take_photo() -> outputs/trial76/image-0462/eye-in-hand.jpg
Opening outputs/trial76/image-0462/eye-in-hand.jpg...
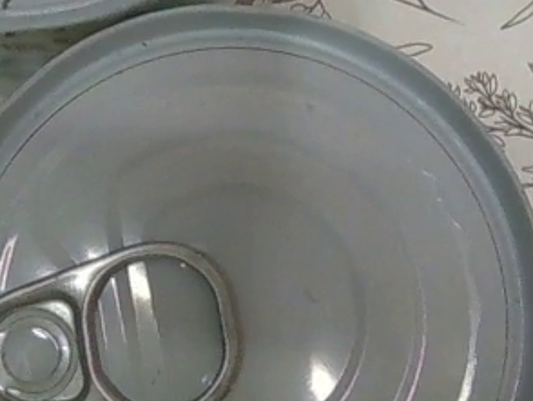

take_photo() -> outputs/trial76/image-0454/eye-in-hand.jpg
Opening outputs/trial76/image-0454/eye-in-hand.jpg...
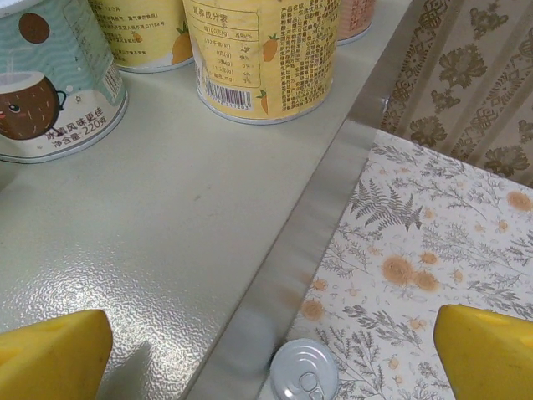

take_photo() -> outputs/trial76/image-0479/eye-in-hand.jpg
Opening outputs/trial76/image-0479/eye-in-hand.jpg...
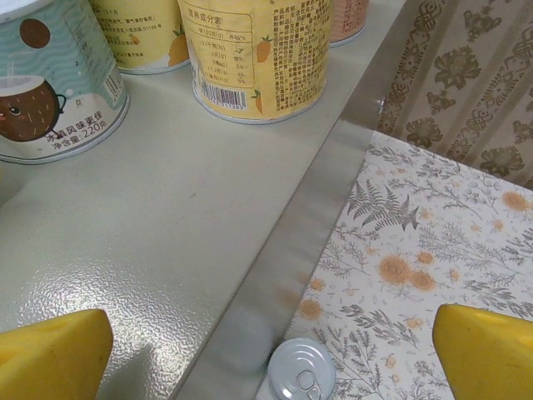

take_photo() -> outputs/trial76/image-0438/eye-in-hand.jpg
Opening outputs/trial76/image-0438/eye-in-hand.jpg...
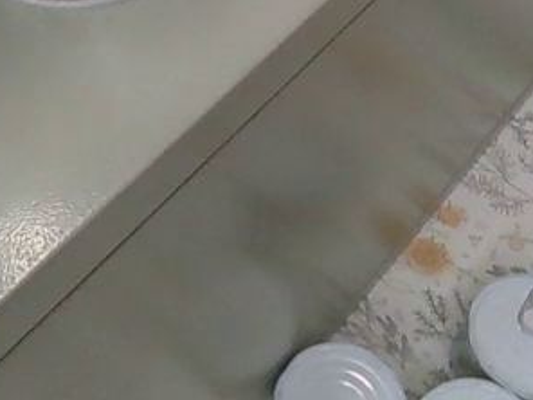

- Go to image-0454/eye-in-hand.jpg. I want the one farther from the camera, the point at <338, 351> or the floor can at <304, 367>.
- It's the point at <338, 351>.
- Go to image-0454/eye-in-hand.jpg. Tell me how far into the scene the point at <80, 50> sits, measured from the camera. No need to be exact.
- 13 centimeters.
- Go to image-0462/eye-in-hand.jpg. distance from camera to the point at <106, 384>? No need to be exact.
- I'd estimate 8 centimeters.
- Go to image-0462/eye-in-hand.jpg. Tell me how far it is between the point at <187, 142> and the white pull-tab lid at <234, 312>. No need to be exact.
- Around 2 centimeters, point to point.
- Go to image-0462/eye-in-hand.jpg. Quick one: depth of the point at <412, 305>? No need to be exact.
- Roughly 9 centimeters from the viewpoint.
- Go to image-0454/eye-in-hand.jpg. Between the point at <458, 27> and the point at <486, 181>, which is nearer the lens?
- Should be the point at <458, 27>.
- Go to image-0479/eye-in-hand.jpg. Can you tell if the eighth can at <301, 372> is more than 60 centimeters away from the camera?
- no
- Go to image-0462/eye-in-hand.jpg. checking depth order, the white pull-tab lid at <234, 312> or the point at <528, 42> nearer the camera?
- Pretty sure it's the white pull-tab lid at <234, 312>.
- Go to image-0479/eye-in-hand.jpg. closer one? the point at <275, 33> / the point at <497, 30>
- The point at <275, 33> is nearer.
